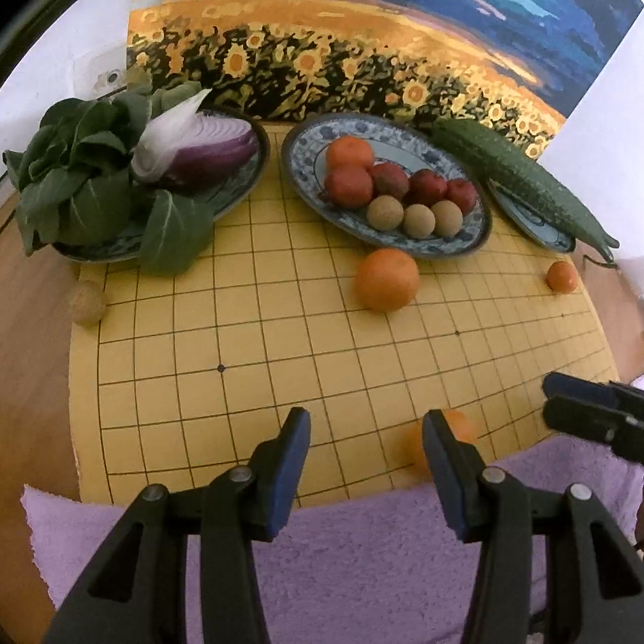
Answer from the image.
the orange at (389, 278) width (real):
3.5 centimetres
